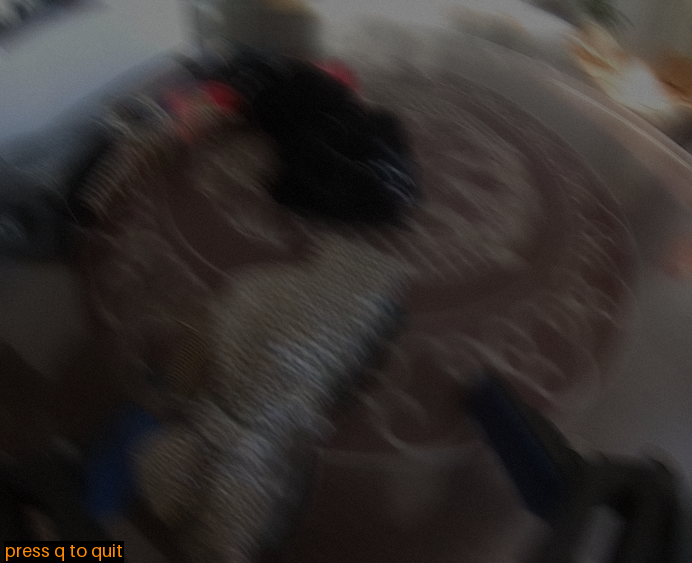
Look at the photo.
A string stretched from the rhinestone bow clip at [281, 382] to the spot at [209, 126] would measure seventeen centimetres.
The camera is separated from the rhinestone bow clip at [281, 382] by eight centimetres.
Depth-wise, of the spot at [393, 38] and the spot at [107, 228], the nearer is the spot at [107, 228].
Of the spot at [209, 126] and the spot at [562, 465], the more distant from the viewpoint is the spot at [209, 126].
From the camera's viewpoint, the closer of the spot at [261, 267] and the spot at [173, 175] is the spot at [261, 267].
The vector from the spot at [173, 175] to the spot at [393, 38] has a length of thirty-three centimetres.
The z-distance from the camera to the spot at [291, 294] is nine centimetres.
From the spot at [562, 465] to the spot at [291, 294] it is eight centimetres.
